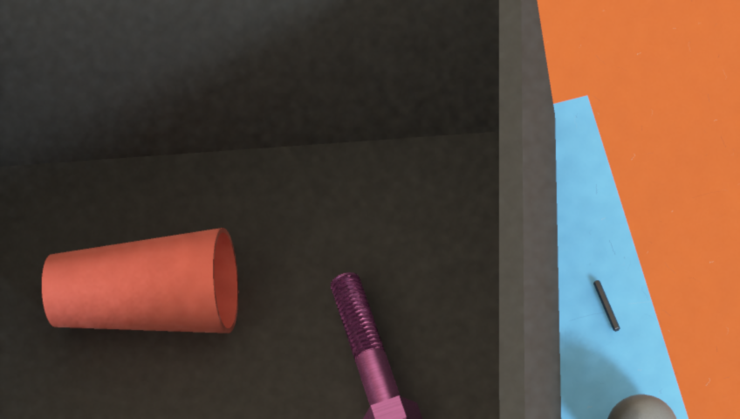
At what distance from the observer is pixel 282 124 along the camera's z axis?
1.308m

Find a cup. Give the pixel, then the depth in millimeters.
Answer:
(146, 285), 1215 millimeters

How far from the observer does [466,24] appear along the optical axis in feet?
3.974

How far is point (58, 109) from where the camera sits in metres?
1.303

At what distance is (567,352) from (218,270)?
23.3cm

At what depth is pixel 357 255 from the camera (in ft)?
4.170

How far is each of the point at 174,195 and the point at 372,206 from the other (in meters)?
0.138

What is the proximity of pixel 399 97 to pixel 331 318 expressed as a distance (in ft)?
0.500

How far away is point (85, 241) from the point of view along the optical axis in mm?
1314

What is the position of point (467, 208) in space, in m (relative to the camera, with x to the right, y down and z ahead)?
(0.064, -0.001, 1.277)

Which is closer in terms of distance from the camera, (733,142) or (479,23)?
(479,23)

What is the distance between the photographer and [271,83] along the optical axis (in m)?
1.270

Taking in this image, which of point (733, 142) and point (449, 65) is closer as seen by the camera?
point (449, 65)

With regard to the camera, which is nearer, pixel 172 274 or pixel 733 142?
pixel 172 274

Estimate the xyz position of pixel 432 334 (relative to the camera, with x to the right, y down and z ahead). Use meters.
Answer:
(0.039, 0.079, 1.229)

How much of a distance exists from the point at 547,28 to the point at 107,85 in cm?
97.0

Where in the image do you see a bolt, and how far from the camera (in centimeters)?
(370, 352), 120.0 centimeters

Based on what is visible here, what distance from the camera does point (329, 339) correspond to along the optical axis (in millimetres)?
1240

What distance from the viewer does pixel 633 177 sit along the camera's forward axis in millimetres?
2041
